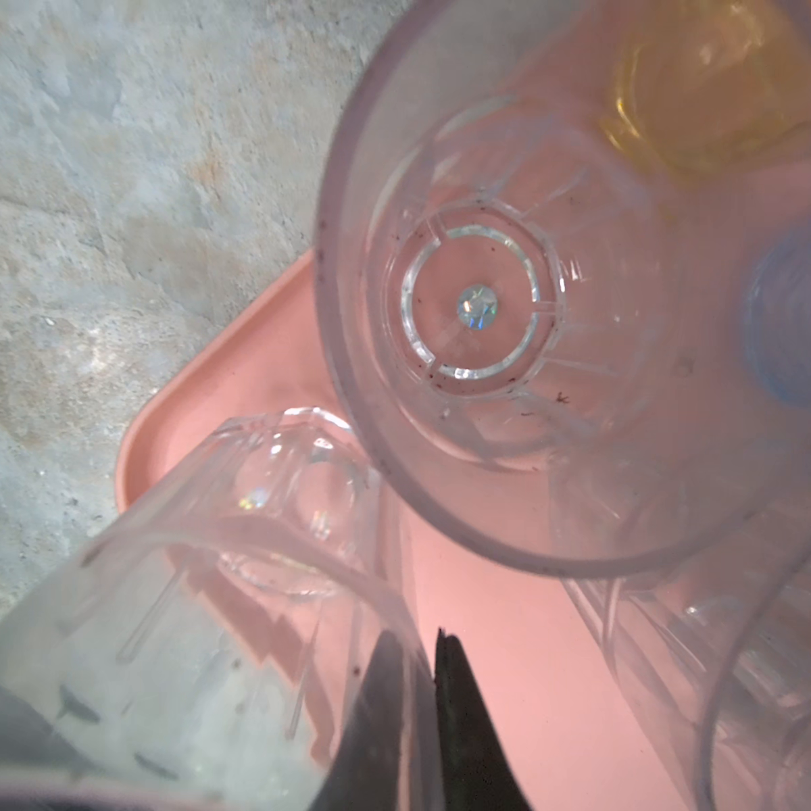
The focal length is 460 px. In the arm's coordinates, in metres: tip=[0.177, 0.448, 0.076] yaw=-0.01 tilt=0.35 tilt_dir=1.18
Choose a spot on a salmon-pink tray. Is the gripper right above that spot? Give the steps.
Salmon-pink tray: pixel (583, 762)
Where the gripper would land: (384, 523)
Error right in the picture ≈ 0.083 m
Error up in the picture ≈ -0.100 m
Picture right, in the arm's axes = (cos(yaw), sin(yaw)) = (cos(-0.01), sin(-0.01)) = (1.000, -0.010)
Picture up, in the arm's axes = (-sin(yaw), cos(yaw)) = (0.010, 1.000)
Move = error right · picture right + error up · picture up = 0.083 · (1.000, -0.010) + (-0.100) · (0.010, 1.000) = (0.082, -0.101) m
Goal = tip + move = (0.177, 0.448) + (0.082, -0.101) = (0.259, 0.347) m
Distance to move = √(0.082² + (-0.101)²) = 0.130 m
Lined up (within 0.02 m)? 0.130 ≥ 0.02, so no
